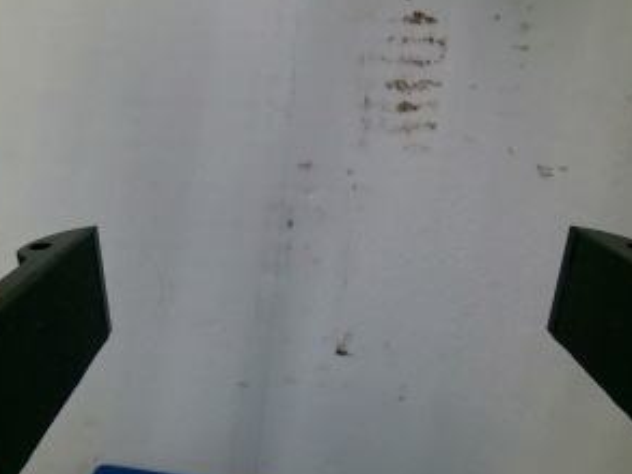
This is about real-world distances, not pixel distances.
(1) How far is the spot at pixel (406, 378) to the spot at pixel (592, 44)?
Solution: The spot at pixel (406, 378) and the spot at pixel (592, 44) are 20.0 centimeters apart.
(2) From the camera's point of view, is the spot at pixel (592, 44) more than 60 centimeters away?
Solution: No
(3) How far away from the viewer does the spot at pixel (406, 378) sit?
Solution: Seen from the camera, the spot at pixel (406, 378) lies at a depth of 26.0 centimeters.
(4) Guess how far the spot at pixel (441, 438) is from the lens.
Solution: In this image, the depth of the spot at pixel (441, 438) is roughly 26.4 centimeters.
(5) The spot at pixel (602, 173) is how far from the camera?
Solution: The spot at pixel (602, 173) appears at a camera distance of 25.4 centimeters.
(6) Judge whether the spot at pixel (426, 231) lies more than 10 centimeters away from the camera.
Solution: Yes
